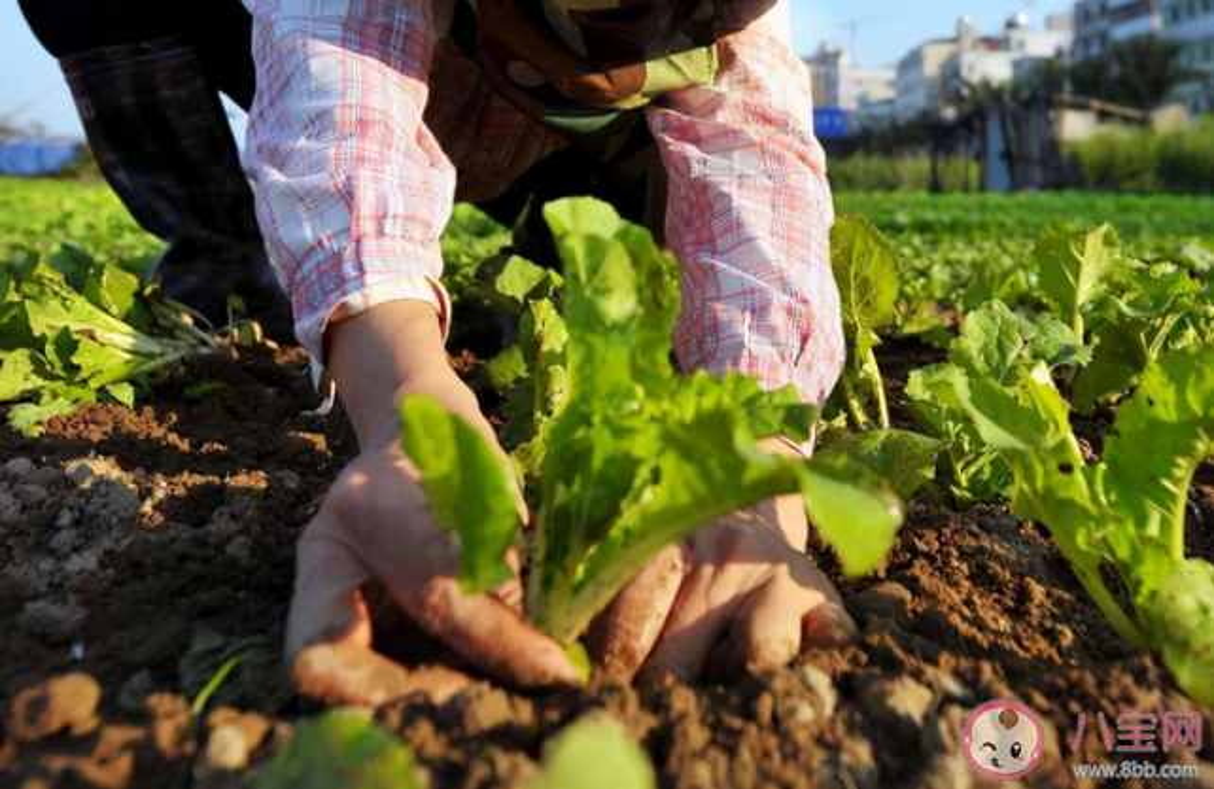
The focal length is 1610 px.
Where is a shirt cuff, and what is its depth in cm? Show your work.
Position in the image: (364, 305)
Endpoints: (312, 356), (437, 280)
Apparent size = sqrt((437 - 312)^2 + (356 - 280)^2) = 146 px
Physical size: about 8.2 cm
Distance = focal length * physical size / apparent size = 1610 * 8.2 / 146 = 90.4 cm
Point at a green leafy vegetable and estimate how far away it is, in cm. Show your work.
Position in the image: (628, 439)
Endpoints: (409, 402), (901, 511)
Apparent size = sqrt((901 - 409)^2 + (511 - 402)^2) = 504 px
Physical size: about 23.0 cm
Distance = focal length * physical size / apparent size = 1610 * 23.0 / 504 = 73.5 cm
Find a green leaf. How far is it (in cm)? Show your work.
Position in the image: (464, 489)
Endpoints: (422, 396), (503, 581)
Apparent size = sqrt((503 - 422)^2 + (581 - 396)^2) = 202 px
Physical size: about 8.7 cm
Distance = focal length * physical size / apparent size = 1610 * 8.7 / 202 = 69.3 cm
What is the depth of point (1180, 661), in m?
0.75
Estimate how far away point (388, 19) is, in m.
1.01
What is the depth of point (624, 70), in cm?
122.9
